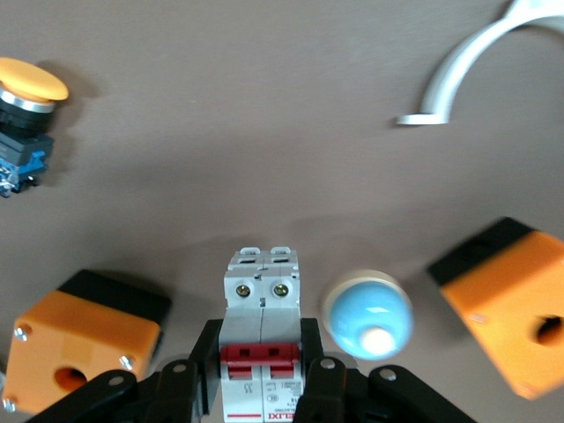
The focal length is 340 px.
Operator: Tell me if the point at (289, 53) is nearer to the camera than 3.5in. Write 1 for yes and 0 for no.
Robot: 0
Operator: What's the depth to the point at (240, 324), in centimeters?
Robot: approx. 15.0cm
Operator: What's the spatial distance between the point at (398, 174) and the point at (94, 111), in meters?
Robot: approx. 0.209m
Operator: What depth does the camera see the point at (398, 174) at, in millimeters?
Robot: approx. 235mm
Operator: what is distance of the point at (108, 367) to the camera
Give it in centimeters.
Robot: approx. 21.0cm
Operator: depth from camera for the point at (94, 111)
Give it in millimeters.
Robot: approx. 224mm
